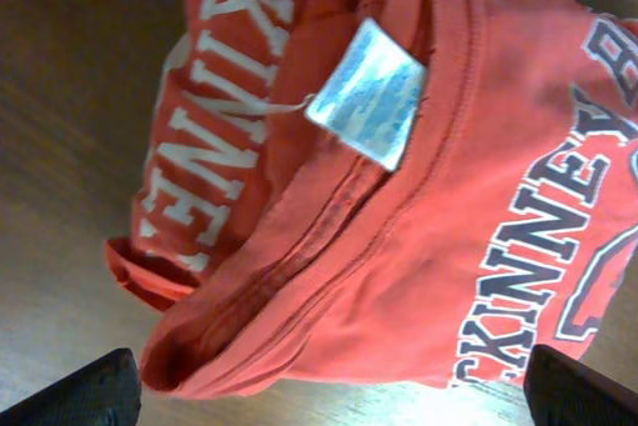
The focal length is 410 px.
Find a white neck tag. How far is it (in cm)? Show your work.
Location: (363, 106)
Opposite edges: (347, 144), (406, 54)
Size in the image = √((406 - 347)² + (144 - 54)²) = 108 px
Actual size ≈ 3.3 cm
Depth = focal length × actual size / size in the image = 410 × 3.3 / 108 = 12.5 cm
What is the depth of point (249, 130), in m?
0.17
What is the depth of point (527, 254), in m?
0.17
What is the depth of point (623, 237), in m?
0.19
